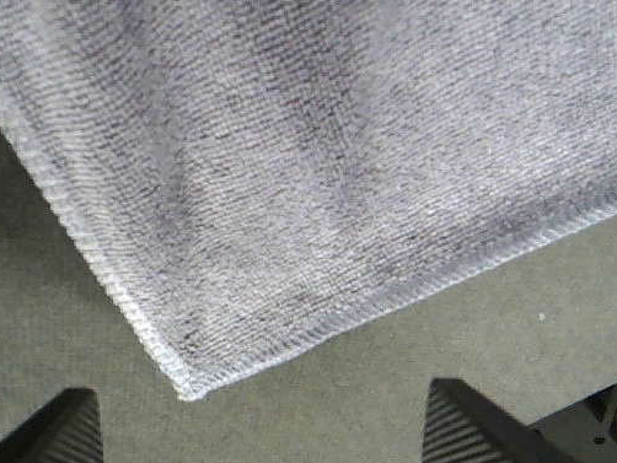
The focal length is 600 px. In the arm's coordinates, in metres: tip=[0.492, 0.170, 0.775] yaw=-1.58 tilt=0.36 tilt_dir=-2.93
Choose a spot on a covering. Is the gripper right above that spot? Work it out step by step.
Covering: at (199, 276)
Where the gripper would land: (244, 288)
Error right in the image ~ -0.011 m
Error up in the image ~ 0.004 m
Image right, in the arm's axes = (cos(yaw), sin(yaw)) = (cos(-1.58), sin(-1.58)) = (-0.009, -1.000)
Image up, in the arm's axes = (-sin(yaw), cos(yaw)) = (1.000, -0.009)
Move = error right * image right + error up * image up = -0.011 * (-0.009, -1.000) + 0.004 * (1.000, -0.009) = (0.004, 0.011) m
Target = tip + move = (0.492, 0.170) + (0.004, 0.011) = (0.496, 0.181) m
Distance to move = sqrt(0.004**2 + 0.011**2) = 0.012 m
Lined up (within 0.02 m)? 0.012 < 0.02, so yes
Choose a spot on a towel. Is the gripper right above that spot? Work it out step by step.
Towel: at (334, 161)
Where the gripper would land: (244, 288)
Error right in the image ~ 0.019 m
Error up in the image ~ 0.034 m
Image right, in the arm's axes = (cos(yaw), sin(yaw)) = (cos(-1.58), sin(-1.58)) = (-0.009, -1.000)
Image up, in the arm's axes = (-sin(yaw), cos(yaw)) = (1.000, -0.009)
Move = error right * image right + error up * image up = 0.019 * (-0.009, -1.000) + 0.034 * (1.000, -0.009) = (0.034, -0.019) m
Target = tip + move = (0.492, 0.170) + (0.034, -0.019) = (0.526, 0.151) m
Distance to move = sqrt(0.034**2 + (-0.019)**2) = 0.039 m
Lined up (within 0.02 m)? 0.039 >= 0.02, so no
